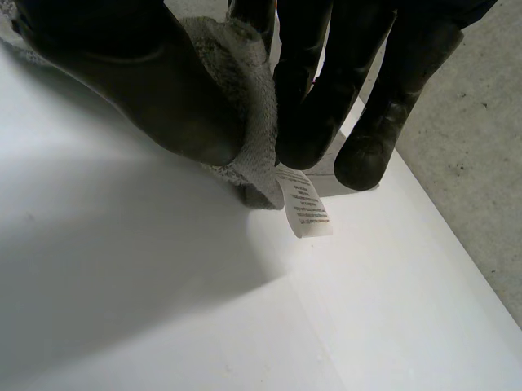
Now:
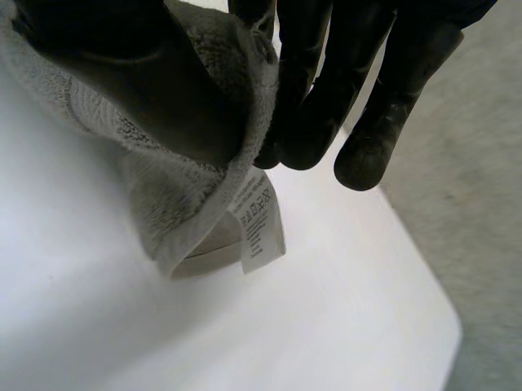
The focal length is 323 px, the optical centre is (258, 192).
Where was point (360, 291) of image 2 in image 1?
[505, 377]
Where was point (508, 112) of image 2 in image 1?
out of view
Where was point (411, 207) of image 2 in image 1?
[503, 267]
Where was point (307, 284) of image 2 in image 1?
[466, 369]
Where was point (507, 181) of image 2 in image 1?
out of view
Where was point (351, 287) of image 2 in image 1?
[496, 371]
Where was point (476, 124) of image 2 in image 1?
out of view
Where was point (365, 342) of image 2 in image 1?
out of view
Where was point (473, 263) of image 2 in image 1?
out of view
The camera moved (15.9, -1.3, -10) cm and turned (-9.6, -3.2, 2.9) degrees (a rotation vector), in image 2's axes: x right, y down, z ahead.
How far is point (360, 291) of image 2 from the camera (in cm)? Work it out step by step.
Match in image 1: (505, 377)
Lens distortion: small
Without the rotation = (505, 377) rotated by (9.6, 3.2, -2.9) degrees = (522, 305)
Disparity in x = 522 - 360 = 162 px
Pixels from centre = 522 - 258 = 264 px
Depth = (focal length * move right - pixels from centre * move ahead) / disparity = (323 * 15.9 - 264 * (-10)) / 162 = (5135.7 - (-2640)) / 162 = 7775.7 / 162 = 48.0 cm
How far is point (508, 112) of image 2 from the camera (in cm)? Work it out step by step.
Match in image 1: out of view, so can't triangulate
Depth ~ 52.2 cm
